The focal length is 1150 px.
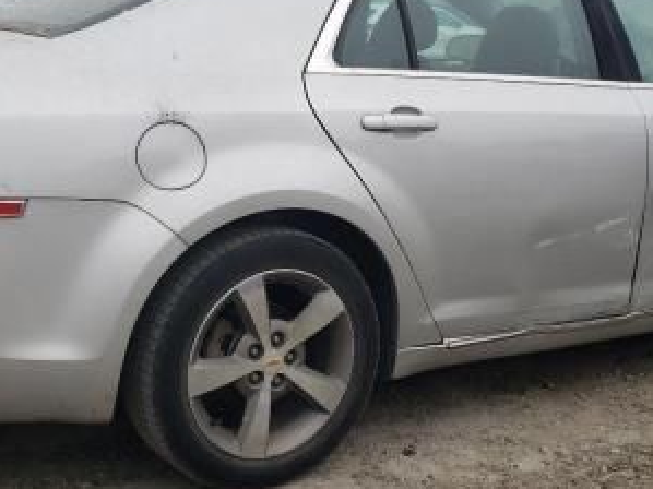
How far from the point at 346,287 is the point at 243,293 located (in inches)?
12.0

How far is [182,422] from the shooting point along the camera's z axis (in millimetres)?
2893

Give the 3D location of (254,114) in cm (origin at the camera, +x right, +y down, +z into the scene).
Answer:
(-18, -33, 293)

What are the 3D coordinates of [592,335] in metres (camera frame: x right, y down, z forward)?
(0.87, 0.30, 3.74)

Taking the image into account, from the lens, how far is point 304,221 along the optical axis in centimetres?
306

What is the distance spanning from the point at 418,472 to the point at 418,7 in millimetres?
1339

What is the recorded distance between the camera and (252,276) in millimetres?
2913

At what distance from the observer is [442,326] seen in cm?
334

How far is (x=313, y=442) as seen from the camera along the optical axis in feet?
10.3

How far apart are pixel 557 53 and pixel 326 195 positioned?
107 centimetres

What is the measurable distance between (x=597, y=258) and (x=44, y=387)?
175 centimetres

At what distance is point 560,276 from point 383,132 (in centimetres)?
81

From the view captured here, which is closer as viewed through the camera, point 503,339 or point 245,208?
point 245,208

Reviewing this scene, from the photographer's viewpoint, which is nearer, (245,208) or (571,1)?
(245,208)

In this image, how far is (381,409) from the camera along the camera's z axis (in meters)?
3.76

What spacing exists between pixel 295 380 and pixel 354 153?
0.62 metres

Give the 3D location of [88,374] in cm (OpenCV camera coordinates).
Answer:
(-56, 31, 277)

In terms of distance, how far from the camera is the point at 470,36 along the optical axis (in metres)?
3.44

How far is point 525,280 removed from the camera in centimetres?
345

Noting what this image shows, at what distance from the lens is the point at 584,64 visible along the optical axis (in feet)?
12.0
